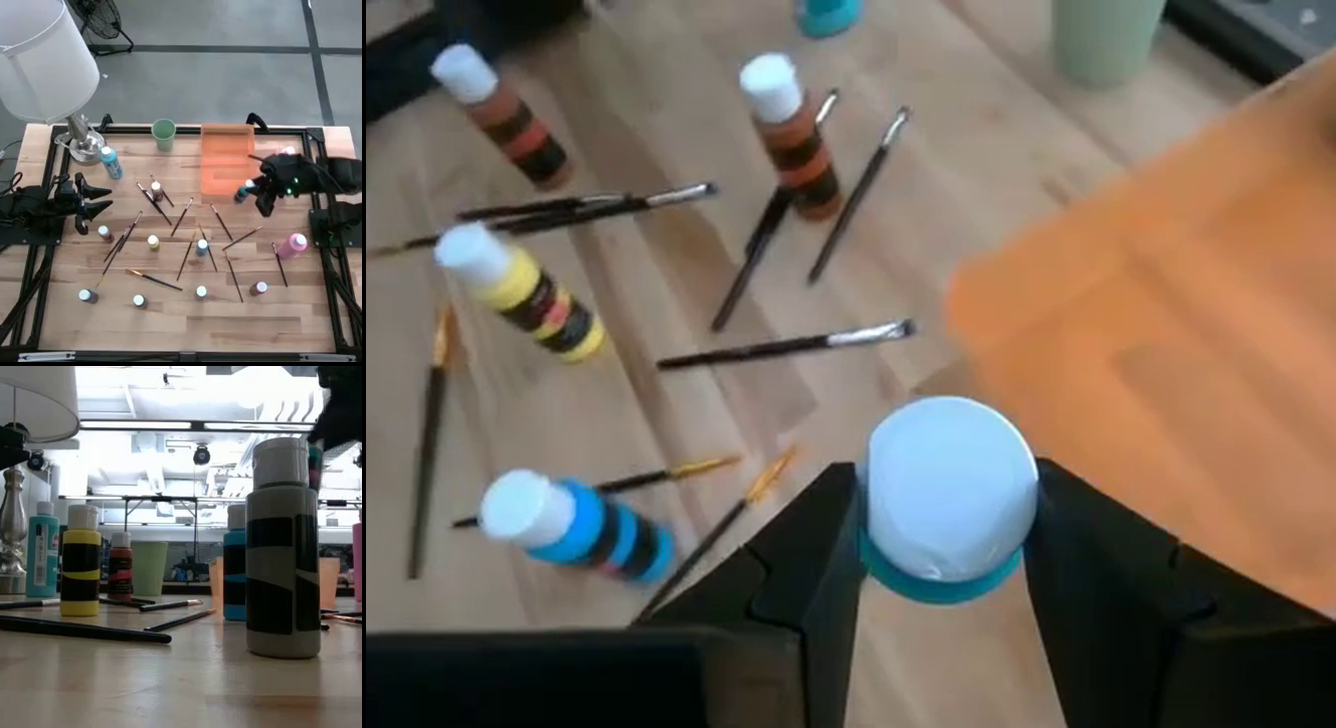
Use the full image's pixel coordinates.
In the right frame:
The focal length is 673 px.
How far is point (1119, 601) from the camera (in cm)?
6.8
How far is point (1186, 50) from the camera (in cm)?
41.8
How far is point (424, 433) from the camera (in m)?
0.39
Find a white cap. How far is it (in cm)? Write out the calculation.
Location: (953, 490)
Endpoints: (950, 397), (950, 580)
Size in pixels = 580 - 397 = 183 px
Physical size ≈ 2.5 cm
Distance = focal length · physical size / size in pixels = 673 · 2.5 / 183 = 9.2 cm
